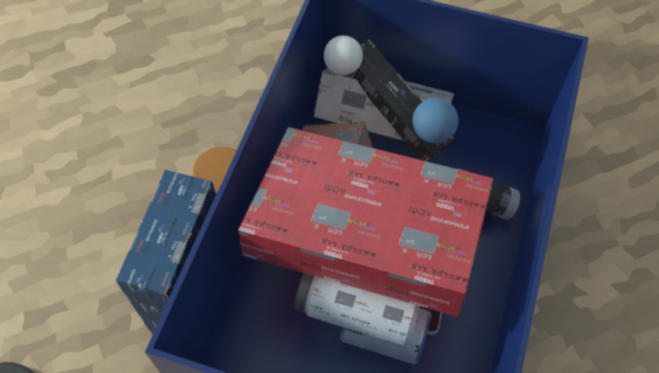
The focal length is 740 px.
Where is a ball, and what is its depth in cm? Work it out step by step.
Pixel: (343, 55)
Edges: (329, 41), (356, 68)
Apparent span = √((356 - 329)² + (68 - 41)²) = 38 px
Real span ≈ 5.5 cm
Distance = focal length · real span / apparent span = 740 · 5.5 / 38 = 107.1 cm
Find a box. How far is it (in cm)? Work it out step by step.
Pixel: (393, 99)
Edges: (382, 113), (411, 88)
Apparent span = √((411 - 382)² + (113 - 88)²) = 38 px
Real span ≈ 5.8 cm
Distance = focal length · real span / apparent span = 740 · 5.8 / 38 = 112.9 cm
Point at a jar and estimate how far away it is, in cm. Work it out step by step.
Pixel: (357, 309)
Edges: (297, 293), (413, 326)
Apparent span = √((413 - 297)² + (326 - 293)²) = 121 px
Real span ≈ 15.1 cm
Distance = focal length · real span / apparent span = 740 · 15.1 / 121 = 92.3 cm
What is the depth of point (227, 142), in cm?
121.5
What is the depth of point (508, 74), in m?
1.144
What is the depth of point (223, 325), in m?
1.059
